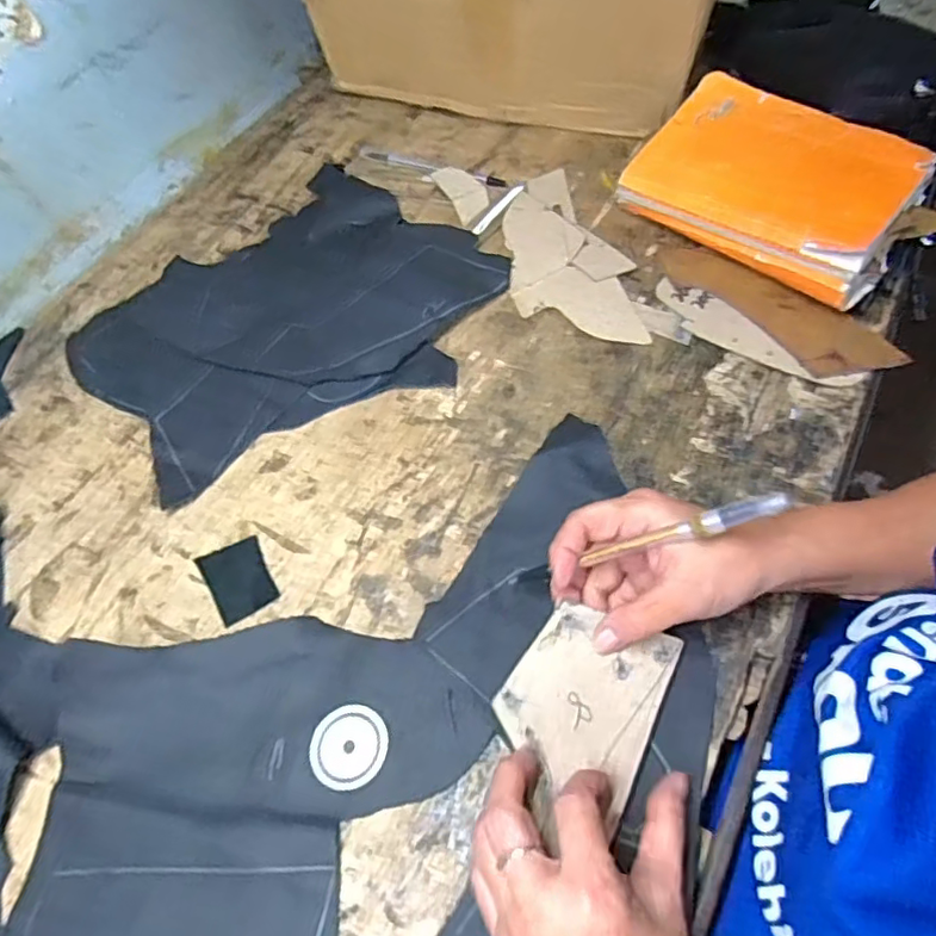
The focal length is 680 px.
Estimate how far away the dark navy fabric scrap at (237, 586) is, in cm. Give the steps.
Edge pixels: (225, 546), (253, 615)
Actual span ≈ 4.7 cm
Span in pixels = √((253 − 225)² + (615 − 546)²) = 74 px
Depth = focal length × actual span ÷ span in pixels = 680 × 4.7 ÷ 74 = 43.2 cm
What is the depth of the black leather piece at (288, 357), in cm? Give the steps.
Edge pixels: (155, 479), (509, 260)
Actual span ≈ 32.6 cm
Span in pixels = √((509 − 155)² + (479 − 260)²) = 416 px
Depth = focal length × actual span ÷ span in pixels = 680 × 32.6 ÷ 416 = 53.3 cm
